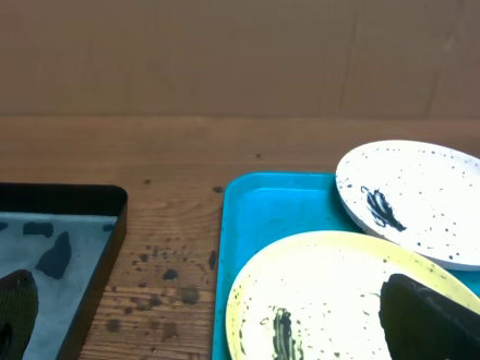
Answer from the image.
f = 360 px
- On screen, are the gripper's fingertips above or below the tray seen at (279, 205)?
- Below
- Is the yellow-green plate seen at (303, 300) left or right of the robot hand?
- Right
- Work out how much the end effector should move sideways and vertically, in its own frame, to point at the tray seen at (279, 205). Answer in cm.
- 7.6 centimetres right / 13.7 centimetres down
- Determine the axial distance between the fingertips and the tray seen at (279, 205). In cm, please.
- Around 25.6 centimetres
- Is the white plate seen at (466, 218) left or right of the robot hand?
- Right
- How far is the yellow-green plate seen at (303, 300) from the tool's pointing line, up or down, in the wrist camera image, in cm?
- 14.5 centimetres down
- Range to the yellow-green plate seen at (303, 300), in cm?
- Around 27.7 centimetres
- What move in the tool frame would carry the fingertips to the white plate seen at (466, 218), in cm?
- 25.4 centimetres right / 12.8 centimetres down / 21.8 centimetres forward
